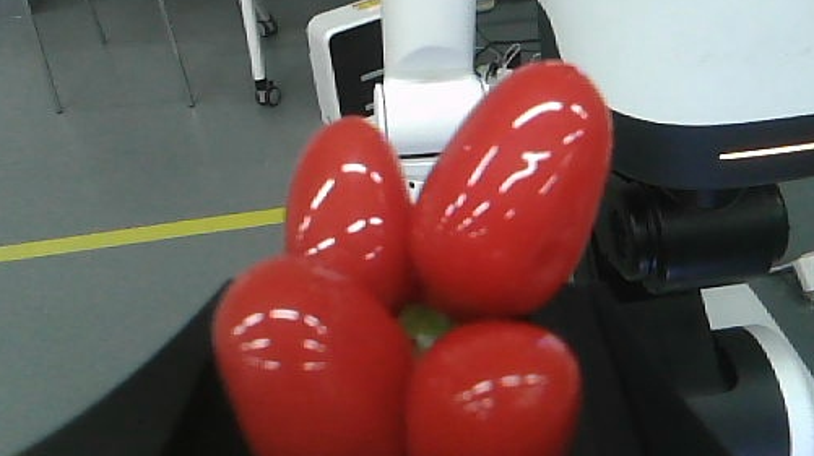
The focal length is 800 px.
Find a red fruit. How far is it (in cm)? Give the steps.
Position in the image: (312, 352)
Edge pixels: (243, 429), (412, 365)
Size in the image = √((412 − 243)² + (429 − 365)²) = 181 px
Actual size ≈ 1.8 cm
Distance from the camera = focal length × actual size ÷ size in the image = 800 × 1.8 ÷ 181 = 8.0 cm
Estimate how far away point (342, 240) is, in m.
0.096
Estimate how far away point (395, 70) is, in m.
0.622
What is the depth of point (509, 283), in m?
0.090
